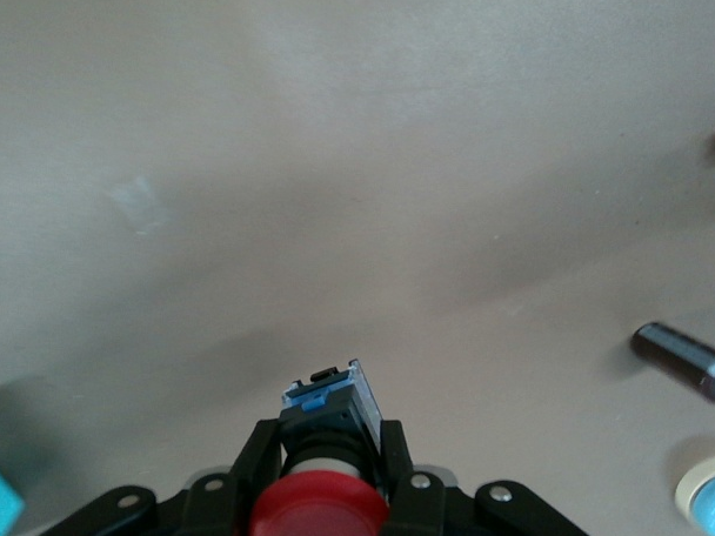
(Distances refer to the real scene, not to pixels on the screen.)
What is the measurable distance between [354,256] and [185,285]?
107mm

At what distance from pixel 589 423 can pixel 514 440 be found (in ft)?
0.19

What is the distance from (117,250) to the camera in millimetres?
275

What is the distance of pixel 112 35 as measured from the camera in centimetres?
23.9

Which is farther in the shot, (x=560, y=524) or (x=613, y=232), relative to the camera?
(x=613, y=232)

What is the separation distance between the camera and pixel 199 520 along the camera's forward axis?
9.6cm

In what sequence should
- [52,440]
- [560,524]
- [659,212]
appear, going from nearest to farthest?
1. [560,524]
2. [659,212]
3. [52,440]

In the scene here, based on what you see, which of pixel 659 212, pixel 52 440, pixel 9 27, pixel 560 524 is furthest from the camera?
pixel 52 440

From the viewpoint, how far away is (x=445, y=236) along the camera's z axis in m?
0.28

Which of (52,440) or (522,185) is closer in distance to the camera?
(522,185)

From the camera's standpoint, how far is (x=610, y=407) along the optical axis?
331 mm

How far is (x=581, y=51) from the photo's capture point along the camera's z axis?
25.4 cm

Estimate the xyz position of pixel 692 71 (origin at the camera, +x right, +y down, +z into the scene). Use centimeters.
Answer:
(19.2, -11.3, 26.1)

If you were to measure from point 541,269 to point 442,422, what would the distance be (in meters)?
0.13

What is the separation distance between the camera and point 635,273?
0.980ft

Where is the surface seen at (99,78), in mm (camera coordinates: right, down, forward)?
(-139, -102, 245)

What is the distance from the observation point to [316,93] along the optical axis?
25.4 centimetres

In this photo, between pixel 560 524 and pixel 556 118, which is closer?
pixel 560 524

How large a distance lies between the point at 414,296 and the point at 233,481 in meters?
0.19

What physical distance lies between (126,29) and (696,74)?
318mm

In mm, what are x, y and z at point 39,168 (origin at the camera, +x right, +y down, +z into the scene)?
(-180, -56, 257)

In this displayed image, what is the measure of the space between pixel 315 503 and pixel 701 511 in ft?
1.24

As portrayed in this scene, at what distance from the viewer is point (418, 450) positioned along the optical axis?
33.3 cm
